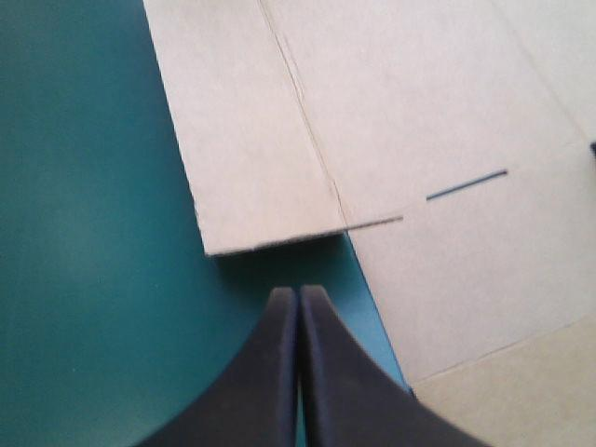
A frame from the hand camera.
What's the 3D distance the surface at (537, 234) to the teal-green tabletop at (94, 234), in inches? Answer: 11 in
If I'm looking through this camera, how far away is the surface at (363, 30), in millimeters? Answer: 370 mm
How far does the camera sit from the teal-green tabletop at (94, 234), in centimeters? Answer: 30 cm
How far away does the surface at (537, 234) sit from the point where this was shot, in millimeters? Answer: 296 mm
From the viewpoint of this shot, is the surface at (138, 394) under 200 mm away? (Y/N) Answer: N
